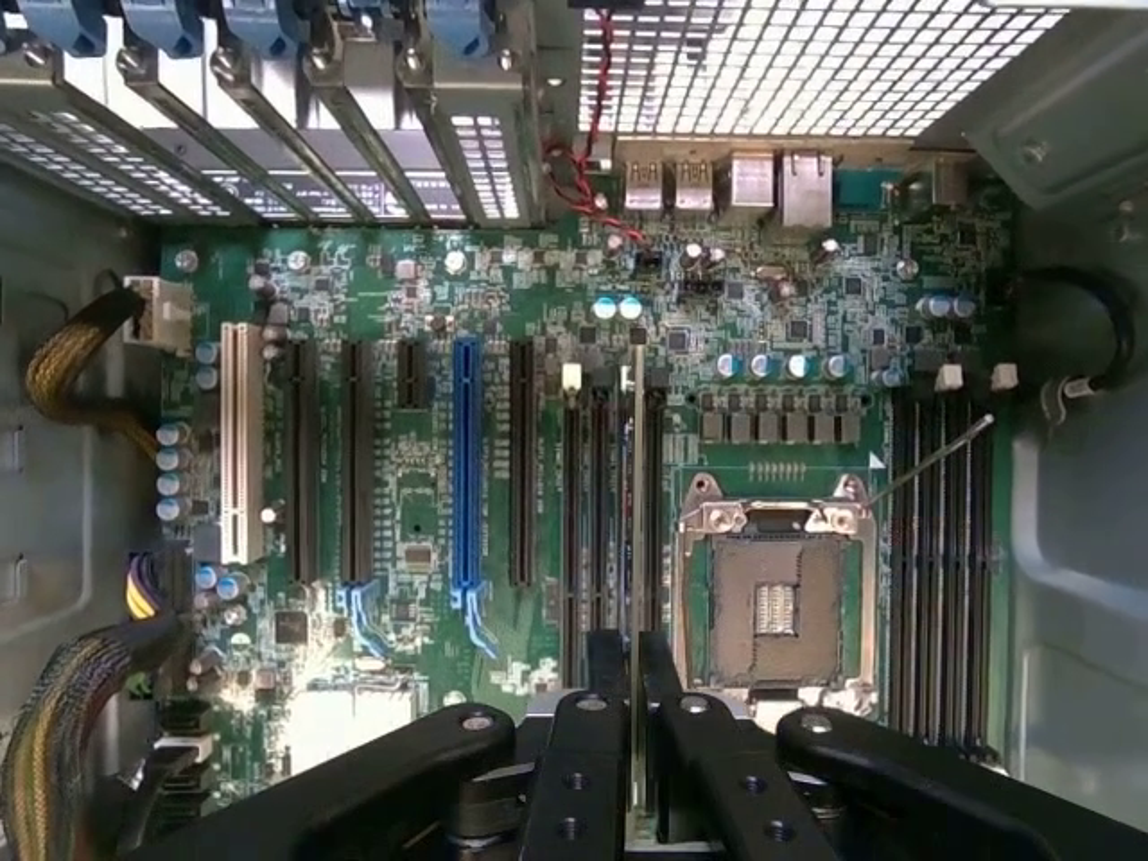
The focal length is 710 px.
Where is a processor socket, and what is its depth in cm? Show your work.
Position in the image: (781, 601)
Edge pixels: (671, 592), (876, 594)
Span in the image = sqrt((876 - 671)**2 + (594 - 592)**2) = 205 px
True span ~ 7.8 cm
Depth = focal length * true span / span in the image = 710 * 7.8 / 205 = 27.0 cm
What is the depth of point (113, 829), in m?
0.22
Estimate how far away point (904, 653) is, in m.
0.27
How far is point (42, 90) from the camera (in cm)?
15.6
